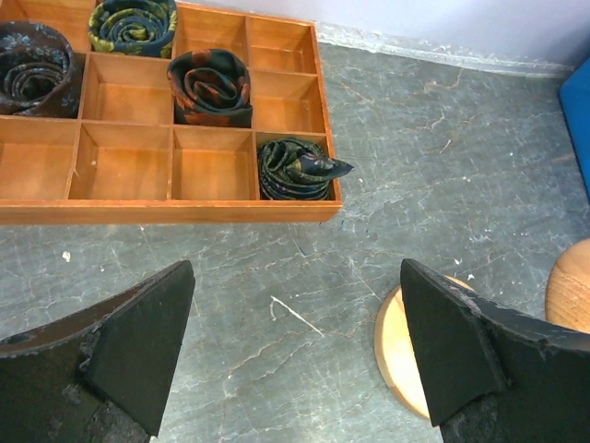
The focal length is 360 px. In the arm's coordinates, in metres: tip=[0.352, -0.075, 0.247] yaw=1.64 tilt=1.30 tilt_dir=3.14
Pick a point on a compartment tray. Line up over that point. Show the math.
Compartment tray: at (166, 212)
Spot straight below the gripper: (238, 331)
Gap right in the image ≈ -0.079 m
Gap up in the image ≈ 0.105 m
Image right, in the arm's axes = (cos(yaw), sin(yaw)) = (cos(1.64), sin(1.64)) = (-0.069, 0.998)
Image up, in the arm's axes = (-sin(yaw), cos(yaw)) = (-0.998, -0.069)
Move = gap right · image right + gap up · image up = -0.079 · (-0.069, 0.998) + 0.105 · (-0.998, -0.069) = (-0.099, -0.086) m
New position = tip + move = (0.352, -0.075) + (-0.099, -0.086) = (0.253, -0.161) m
Distance to move = √((-0.099)² + (-0.086)²) = 0.131 m
Lined up to begin with (within 0.02 m)? 0.131 ≥ 0.02, so no
